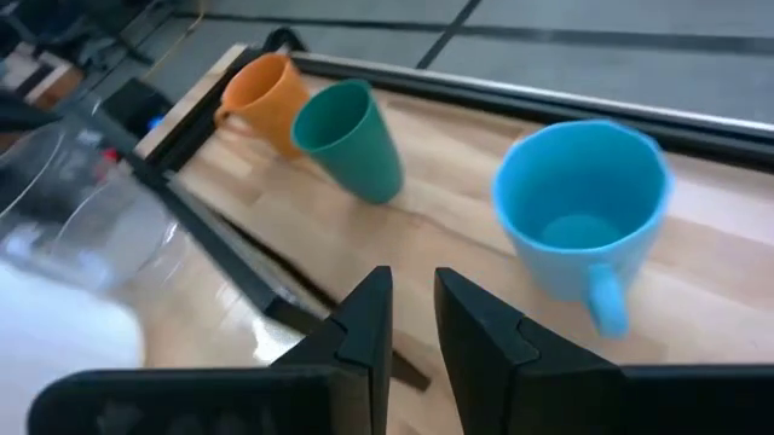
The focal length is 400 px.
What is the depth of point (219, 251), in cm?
17.5
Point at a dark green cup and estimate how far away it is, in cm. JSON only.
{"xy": [358, 155], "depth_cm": 32.5}
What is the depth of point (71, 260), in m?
0.18
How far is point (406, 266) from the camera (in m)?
0.34
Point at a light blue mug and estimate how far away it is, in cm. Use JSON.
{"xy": [582, 187], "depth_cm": 26.3}
